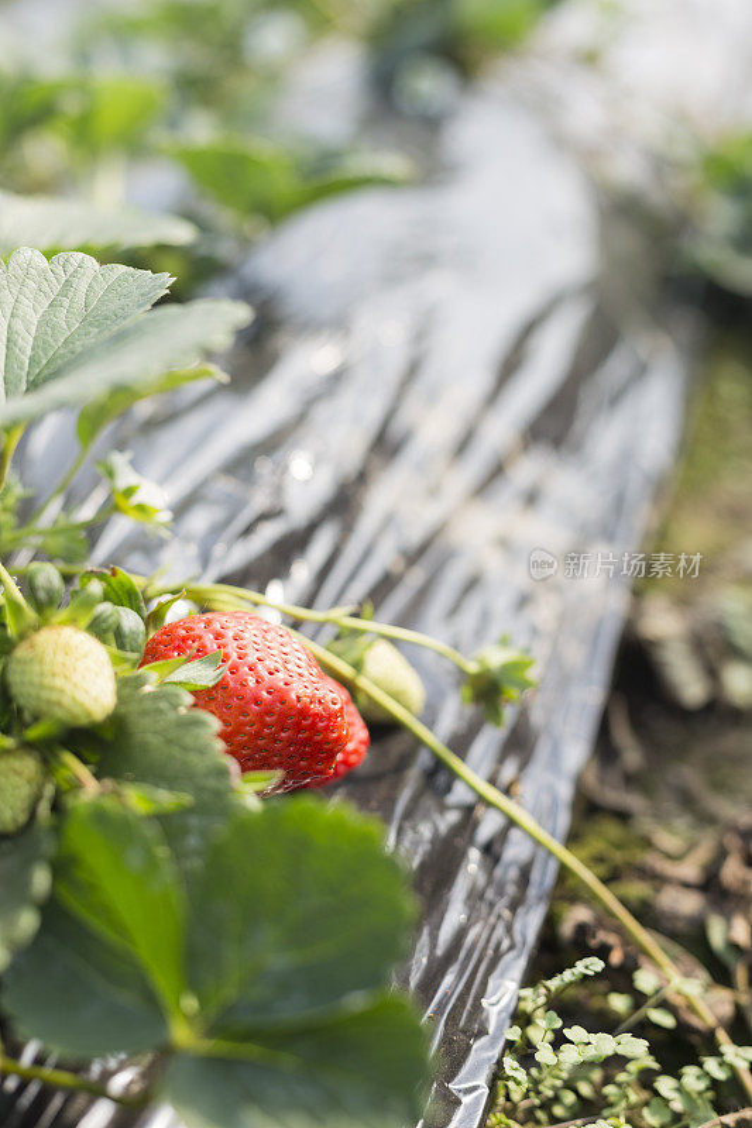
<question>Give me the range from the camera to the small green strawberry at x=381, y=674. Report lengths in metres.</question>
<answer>Estimated at 0.299 m.</answer>
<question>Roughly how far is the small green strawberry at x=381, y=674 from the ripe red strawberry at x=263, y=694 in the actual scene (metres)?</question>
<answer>About 0.048 m, straight-line.</answer>
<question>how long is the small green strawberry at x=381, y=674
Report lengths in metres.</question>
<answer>Around 0.022 m, longest side.</answer>
